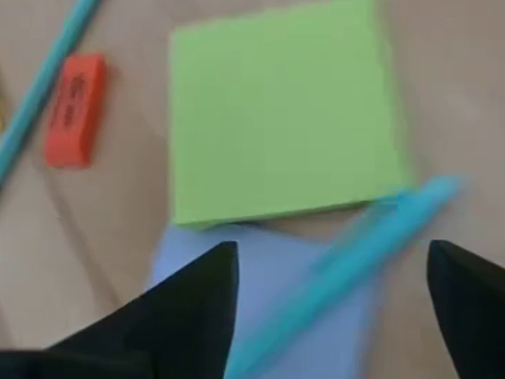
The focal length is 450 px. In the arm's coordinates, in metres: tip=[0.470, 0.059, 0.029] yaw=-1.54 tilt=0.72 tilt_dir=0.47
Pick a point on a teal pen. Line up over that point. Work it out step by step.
Teal pen: at (359, 257)
Going straight down, the gripper lands at: (358, 267)
Error right in the image: about 0.000 m
Error up in the image: about 0.003 m
Image right, in the arm's axes = (cos(yaw), sin(yaw)) = (cos(-1.54), sin(-1.54)) = (0.031, -1.000)
Image up, in the arm's axes = (-sin(yaw), cos(yaw)) = (1.000, 0.031)
Move = error right * image right + error up * image up = 0.000 * (0.031, -1.000) + 0.003 * (1.000, 0.031) = (0.003, 0.000) m
Goal = tip + move = (0.470, 0.059) + (0.003, 0.000) = (0.473, 0.059) m
Distance to move = sqrt(0.003^2 + 0.000^2) = 0.003 m
Lined up before moving (within 0.02 m)? 0.003 < 0.02, so yes
